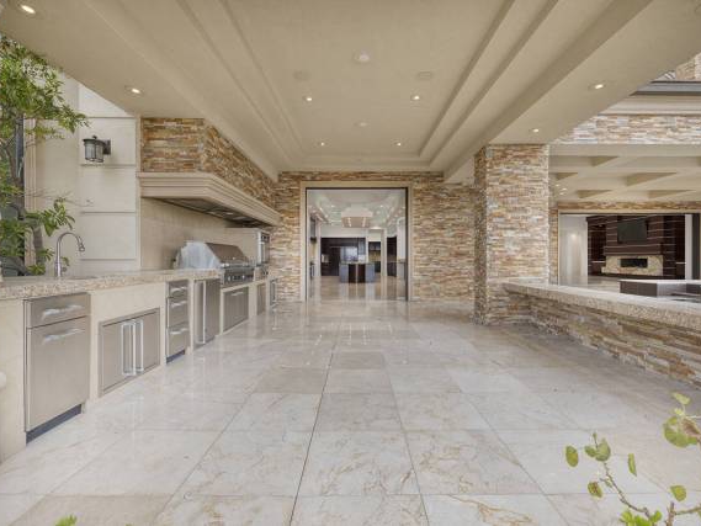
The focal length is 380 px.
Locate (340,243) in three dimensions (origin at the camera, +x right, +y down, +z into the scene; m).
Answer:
(-0.58, -1.20, 22.90)

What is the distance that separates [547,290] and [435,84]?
2.93 m

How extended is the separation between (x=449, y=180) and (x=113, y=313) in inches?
279

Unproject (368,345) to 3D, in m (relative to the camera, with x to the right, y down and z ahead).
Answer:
(0.23, 1.00, 4.54)

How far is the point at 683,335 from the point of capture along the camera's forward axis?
3104 millimetres

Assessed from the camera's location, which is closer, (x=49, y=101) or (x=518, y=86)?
(x=49, y=101)

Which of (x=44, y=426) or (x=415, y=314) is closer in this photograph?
(x=44, y=426)

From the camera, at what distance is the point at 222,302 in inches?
203

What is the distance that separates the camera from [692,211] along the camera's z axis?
455 inches

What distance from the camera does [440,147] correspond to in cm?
691

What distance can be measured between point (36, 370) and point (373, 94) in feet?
14.5

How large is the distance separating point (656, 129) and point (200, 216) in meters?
7.23

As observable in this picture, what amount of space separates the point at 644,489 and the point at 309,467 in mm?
1638

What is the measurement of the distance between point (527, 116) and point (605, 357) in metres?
2.94

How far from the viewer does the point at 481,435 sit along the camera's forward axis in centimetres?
228

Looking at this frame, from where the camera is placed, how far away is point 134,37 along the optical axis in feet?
11.0

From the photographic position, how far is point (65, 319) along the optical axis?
254cm

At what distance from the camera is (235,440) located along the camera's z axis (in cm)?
227

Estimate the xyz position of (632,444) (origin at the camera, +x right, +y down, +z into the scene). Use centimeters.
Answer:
(165, 106, 215)

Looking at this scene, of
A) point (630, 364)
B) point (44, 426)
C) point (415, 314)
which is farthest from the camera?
point (415, 314)

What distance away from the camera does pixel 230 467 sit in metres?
1.99

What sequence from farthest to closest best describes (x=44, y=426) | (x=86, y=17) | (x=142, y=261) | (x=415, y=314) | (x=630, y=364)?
(x=415, y=314) → (x=142, y=261) → (x=630, y=364) → (x=86, y=17) → (x=44, y=426)
